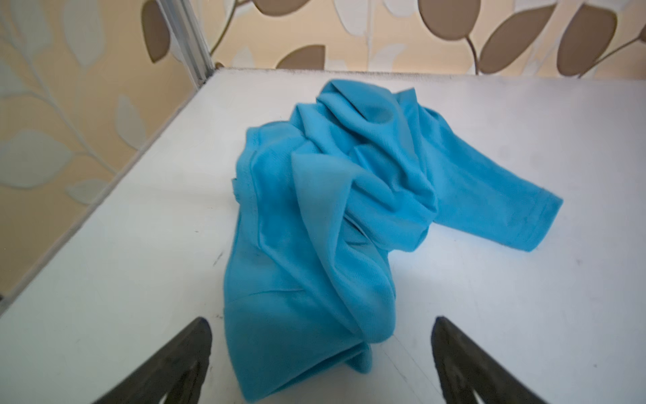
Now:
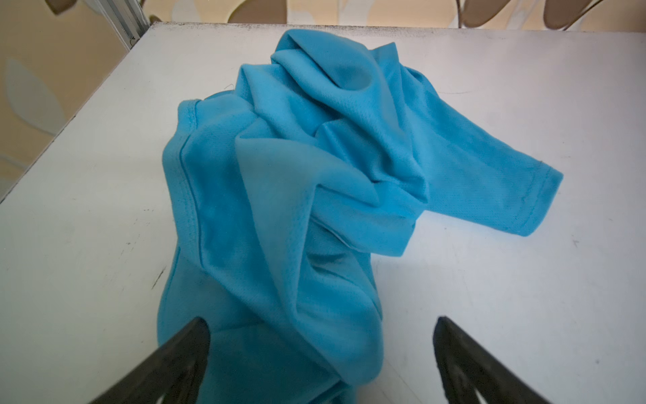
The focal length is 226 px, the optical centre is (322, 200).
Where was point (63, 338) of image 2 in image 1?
[148, 295]
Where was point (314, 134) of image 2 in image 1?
[348, 153]
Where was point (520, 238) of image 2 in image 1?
[523, 253]
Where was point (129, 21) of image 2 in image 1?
[200, 66]
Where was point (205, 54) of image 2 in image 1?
[258, 92]
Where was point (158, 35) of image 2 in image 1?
[222, 77]
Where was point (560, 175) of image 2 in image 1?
[560, 200]
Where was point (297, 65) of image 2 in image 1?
[336, 104]
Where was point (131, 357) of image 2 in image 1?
[196, 314]
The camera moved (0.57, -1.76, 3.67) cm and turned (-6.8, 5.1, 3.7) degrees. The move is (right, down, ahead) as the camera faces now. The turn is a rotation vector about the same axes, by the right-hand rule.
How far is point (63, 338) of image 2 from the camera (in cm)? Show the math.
In image 1: (148, 295)
Lens distortion: small, but non-square pixels can throw off triangulation
Depth by eye ≈ 12.9 cm
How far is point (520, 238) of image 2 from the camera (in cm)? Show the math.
In image 1: (523, 253)
Lens distortion: small
With the camera's turn undone = (523, 253) rotated by (6.8, -5.1, -3.7) degrees = (489, 211)
Shift in x = 489 - 520 = -31 px
Pixels from centre = 489 - 322 = 167 px
Depth = (focal length · move right - pixels from centre · move ahead) / shift = (226 · 0.57 - 167 · 3.67) / (-31) = (128.82 - 612.89) / (-31) = -484.07 / (-31) = 15.6 cm
